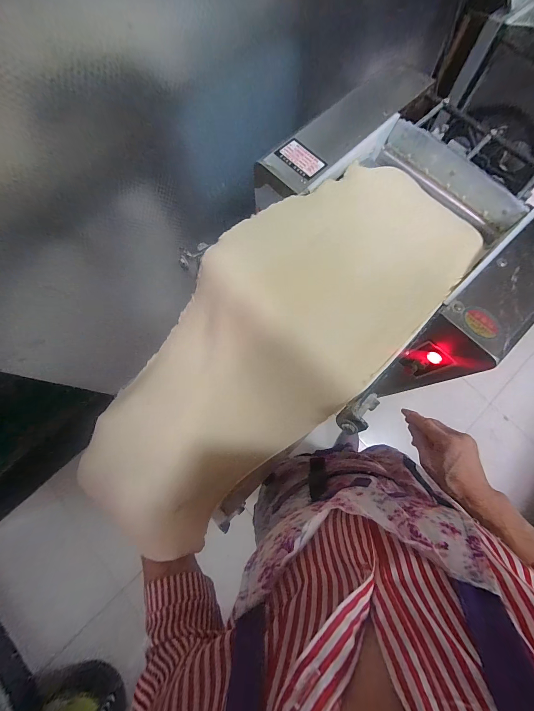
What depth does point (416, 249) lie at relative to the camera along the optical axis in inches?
20.20

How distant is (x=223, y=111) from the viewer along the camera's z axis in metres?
0.77

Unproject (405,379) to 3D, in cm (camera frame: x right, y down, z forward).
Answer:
(38.1, 6.6, 75.6)

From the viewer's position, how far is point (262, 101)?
2.695ft

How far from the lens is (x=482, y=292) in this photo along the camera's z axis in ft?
1.60

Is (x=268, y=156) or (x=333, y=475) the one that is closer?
(x=333, y=475)

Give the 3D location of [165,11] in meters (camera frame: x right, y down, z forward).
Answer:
(-0.219, -0.744, 0.594)

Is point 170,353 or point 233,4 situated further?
point 233,4

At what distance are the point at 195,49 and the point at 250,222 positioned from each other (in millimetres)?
561

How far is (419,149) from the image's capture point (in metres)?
0.61

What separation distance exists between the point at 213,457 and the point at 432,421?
0.35m

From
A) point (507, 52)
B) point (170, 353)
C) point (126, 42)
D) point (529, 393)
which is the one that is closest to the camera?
point (170, 353)

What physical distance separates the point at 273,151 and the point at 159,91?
1.135 feet

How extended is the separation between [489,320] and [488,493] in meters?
0.28

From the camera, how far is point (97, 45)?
1.797 feet

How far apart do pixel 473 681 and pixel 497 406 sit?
1.68m

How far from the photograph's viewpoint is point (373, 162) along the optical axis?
25.52 inches

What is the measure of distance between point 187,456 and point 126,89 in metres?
0.80

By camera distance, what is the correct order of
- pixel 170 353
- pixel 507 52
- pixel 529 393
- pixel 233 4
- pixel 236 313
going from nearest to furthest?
pixel 236 313, pixel 170 353, pixel 233 4, pixel 507 52, pixel 529 393

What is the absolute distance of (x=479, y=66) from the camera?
915 mm

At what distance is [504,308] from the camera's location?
48.0cm

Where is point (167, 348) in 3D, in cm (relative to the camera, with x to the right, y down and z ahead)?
(-19.2, -1.3, 53.3)

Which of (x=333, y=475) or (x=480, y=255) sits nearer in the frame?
(x=333, y=475)
